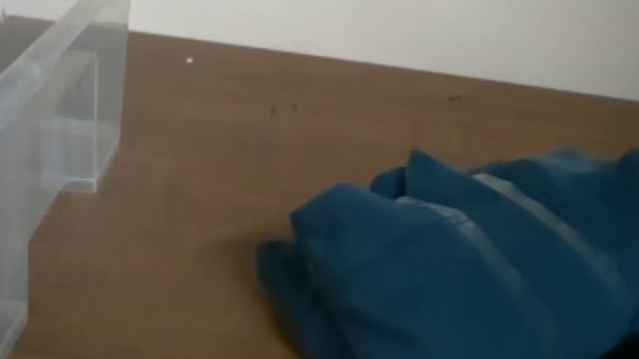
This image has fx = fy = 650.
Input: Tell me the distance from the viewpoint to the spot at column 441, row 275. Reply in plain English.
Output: In camera coordinates, the spot at column 441, row 275 has a depth of 280 millimetres.
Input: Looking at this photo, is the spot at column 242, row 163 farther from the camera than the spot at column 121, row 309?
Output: Yes
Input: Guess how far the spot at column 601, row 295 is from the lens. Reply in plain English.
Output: From where the picture was taken, the spot at column 601, row 295 is about 312 millimetres away.
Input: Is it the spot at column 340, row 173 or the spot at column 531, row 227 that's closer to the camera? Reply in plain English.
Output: Of the two, the spot at column 340, row 173 and the spot at column 531, row 227, the one nearest the camera is the spot at column 531, row 227.
